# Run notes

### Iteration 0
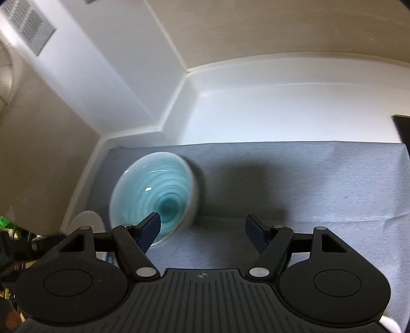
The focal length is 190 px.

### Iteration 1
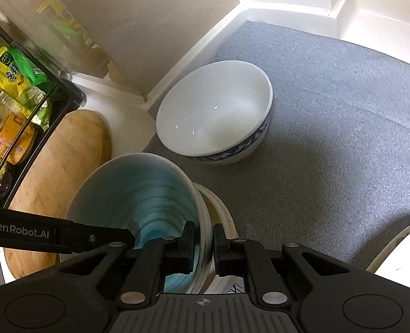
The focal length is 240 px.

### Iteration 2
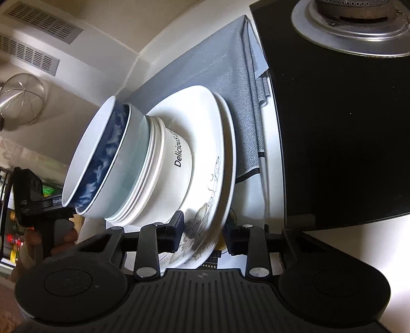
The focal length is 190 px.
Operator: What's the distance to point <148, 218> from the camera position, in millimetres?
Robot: 141
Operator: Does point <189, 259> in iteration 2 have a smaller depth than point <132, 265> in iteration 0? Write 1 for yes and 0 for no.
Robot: 0
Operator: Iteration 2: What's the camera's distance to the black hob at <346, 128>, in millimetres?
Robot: 110
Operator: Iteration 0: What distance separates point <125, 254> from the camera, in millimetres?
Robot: 67
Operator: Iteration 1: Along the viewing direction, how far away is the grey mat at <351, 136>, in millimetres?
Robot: 203
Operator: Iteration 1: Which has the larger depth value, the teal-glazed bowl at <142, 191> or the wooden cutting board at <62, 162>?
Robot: wooden cutting board
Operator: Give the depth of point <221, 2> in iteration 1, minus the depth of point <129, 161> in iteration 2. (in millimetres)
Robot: 172
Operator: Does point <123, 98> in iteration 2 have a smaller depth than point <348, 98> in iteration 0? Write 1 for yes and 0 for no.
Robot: 0
